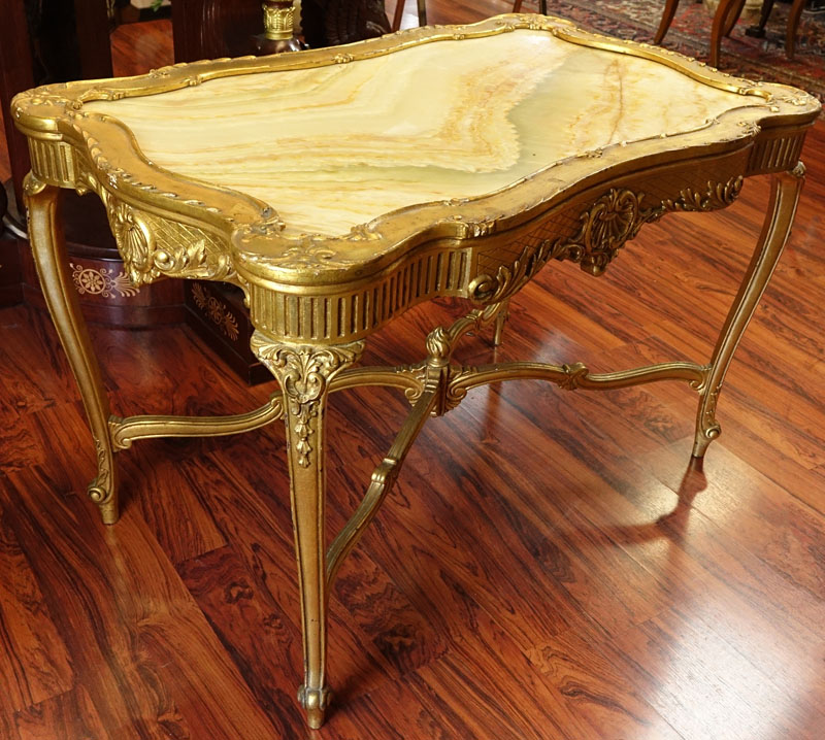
line length the point at column 822, row 422 to the point at column 366, row 289 (m)	1.61
the point at column 517, row 630 distance from viewpoint (m)	2.67
the acanthus leaf carving at column 164, row 248 camera depth (m)	2.20
the table leg foot at column 309, row 489 distance from lens (m)	2.21
extra camera distance the point at column 290, row 83 compared to the point at column 366, row 289 (m)	0.56
closer to viewer the cream colored stone at column 410, row 123 vs the point at column 822, row 422	cream colored stone at column 410, row 123
